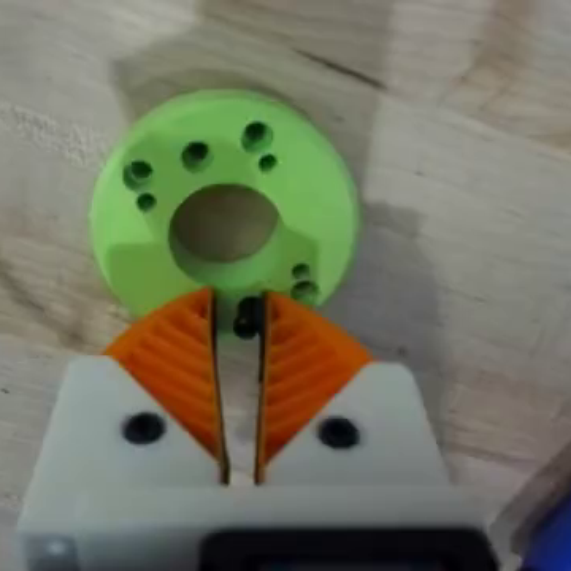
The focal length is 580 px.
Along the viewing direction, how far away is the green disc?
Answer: 17.3 cm.
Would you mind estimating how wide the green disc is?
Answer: 8.5 cm.
